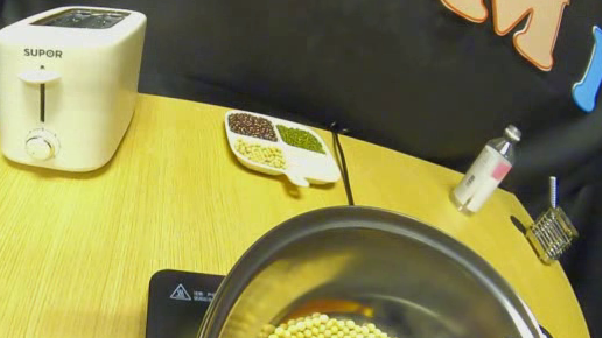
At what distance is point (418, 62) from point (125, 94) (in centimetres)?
50.2

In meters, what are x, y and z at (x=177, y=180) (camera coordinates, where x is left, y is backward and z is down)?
(0.130, -0.380, 0.012)

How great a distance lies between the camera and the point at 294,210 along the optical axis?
41.6cm

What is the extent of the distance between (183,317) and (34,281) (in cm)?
12.3

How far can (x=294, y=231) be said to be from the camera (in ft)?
0.568

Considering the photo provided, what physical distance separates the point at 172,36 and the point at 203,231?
1.310 feet

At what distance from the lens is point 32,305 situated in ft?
0.620

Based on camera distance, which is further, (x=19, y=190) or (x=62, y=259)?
(x=19, y=190)

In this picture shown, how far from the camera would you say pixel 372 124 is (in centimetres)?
69.9

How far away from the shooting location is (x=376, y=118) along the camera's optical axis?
2.273 ft

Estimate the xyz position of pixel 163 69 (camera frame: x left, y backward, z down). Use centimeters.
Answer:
(21.3, -58.5, -19.8)

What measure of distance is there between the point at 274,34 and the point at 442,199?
1.318ft

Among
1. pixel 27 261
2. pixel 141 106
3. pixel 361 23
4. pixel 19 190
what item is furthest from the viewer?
pixel 361 23

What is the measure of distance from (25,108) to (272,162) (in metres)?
0.288

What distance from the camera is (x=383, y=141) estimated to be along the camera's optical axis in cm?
72.6

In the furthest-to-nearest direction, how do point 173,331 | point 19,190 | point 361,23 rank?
point 361,23 → point 19,190 → point 173,331

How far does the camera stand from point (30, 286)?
201mm

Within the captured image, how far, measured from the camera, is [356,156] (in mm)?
604

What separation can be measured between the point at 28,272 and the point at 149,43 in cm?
47.6

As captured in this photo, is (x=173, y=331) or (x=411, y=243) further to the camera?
(x=411, y=243)

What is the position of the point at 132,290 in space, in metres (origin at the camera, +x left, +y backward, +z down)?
(0.122, -0.241, 0.103)

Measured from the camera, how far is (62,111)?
27.1cm

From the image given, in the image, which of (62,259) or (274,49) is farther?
(274,49)
